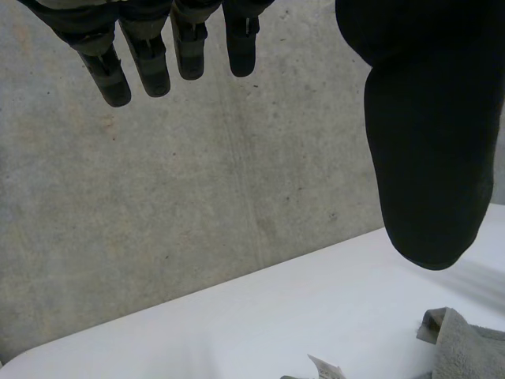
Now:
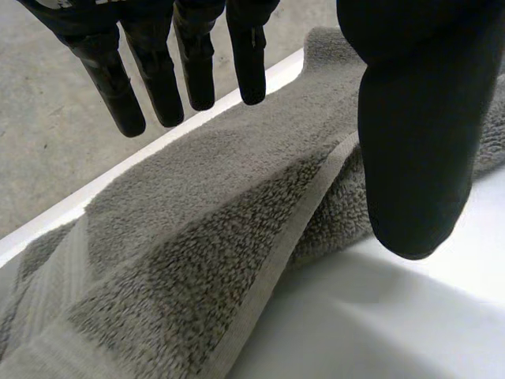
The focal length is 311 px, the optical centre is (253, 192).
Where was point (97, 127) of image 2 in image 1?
[210, 251]
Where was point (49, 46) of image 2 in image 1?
[201, 183]
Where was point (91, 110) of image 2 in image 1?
[212, 237]
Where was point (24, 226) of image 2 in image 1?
[125, 318]
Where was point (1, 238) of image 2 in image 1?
[106, 321]
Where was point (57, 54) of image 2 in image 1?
[204, 190]
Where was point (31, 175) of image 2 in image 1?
[147, 277]
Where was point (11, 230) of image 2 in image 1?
[115, 317]
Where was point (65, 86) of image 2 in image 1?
[200, 215]
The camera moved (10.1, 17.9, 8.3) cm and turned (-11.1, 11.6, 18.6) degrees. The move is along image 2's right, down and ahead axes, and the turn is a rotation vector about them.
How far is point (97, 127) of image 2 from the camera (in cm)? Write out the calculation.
Same point in image 1: (210, 251)
Lens distortion: small
Corrected for the turn = (210, 251) rotated by (11.1, -11.6, -18.6) degrees = (158, 213)
Parallax in y = 213 - 127 = 86 px
Pixels from centre = 213 - 192 = 21 px
Depth = (focal length · move down - pixels from centre · move ahead) / parallax = (311 · 17.9 - 21 · 8.3) / 86 = (5566.9 - 174.3) / 86 = 5392.6 / 86 = 62.7 cm
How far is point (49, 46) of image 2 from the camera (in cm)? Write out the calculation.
Same point in image 1: (201, 183)
Lens distortion: small
Corrected for the turn = (201, 183) rotated by (11.1, -11.6, -18.6) degrees = (122, 150)
Parallax in y = 150 - 46 = 104 px
Pixels from centre = 150 - 192 = -42 px
Depth = (focal length · move down - pixels from centre · move ahead) / parallax = (311 · 17.9 - (-42) · 8.3) / 104 = (5566.9 - (-348.6)) / 104 = 5915.5 / 104 = 56.9 cm
